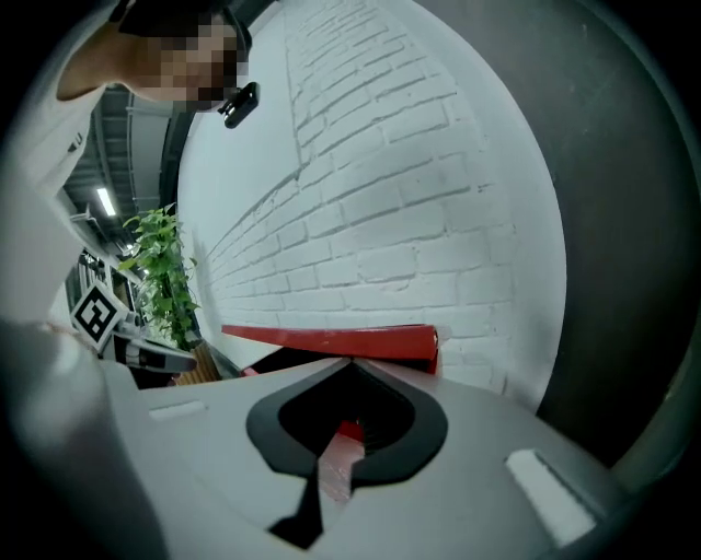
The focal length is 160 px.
From where the picture was taken, pixel (353, 277) is about 14in away.
Seen from the camera, pixel (236, 244) lies at a depth of 25in.
The picture puts pixel (363, 302) at a depth of 14in.
